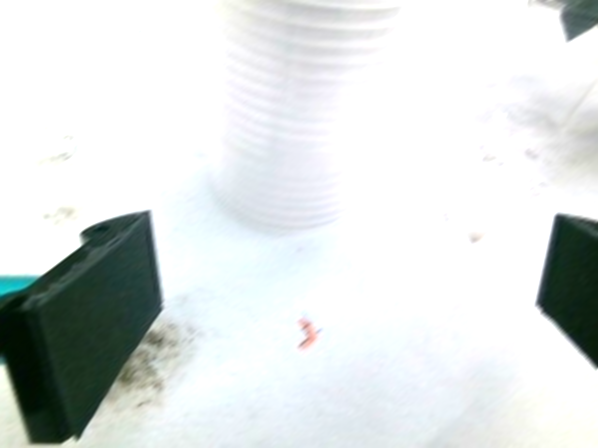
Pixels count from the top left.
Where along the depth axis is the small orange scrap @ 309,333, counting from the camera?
The depth is 13.7 cm.
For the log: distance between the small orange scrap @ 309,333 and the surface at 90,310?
About 8.1 cm apart.
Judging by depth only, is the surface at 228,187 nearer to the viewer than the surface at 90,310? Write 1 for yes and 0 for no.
0
